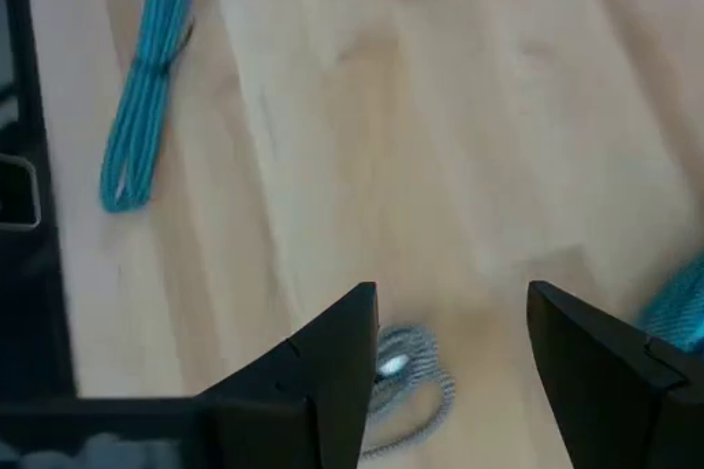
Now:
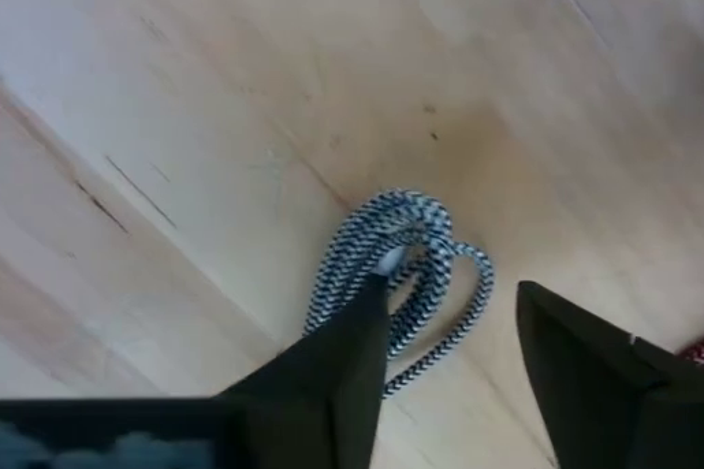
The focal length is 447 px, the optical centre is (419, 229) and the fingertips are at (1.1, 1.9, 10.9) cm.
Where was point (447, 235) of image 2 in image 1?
[431, 358]
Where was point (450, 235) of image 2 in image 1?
[433, 359]
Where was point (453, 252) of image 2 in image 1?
[428, 372]
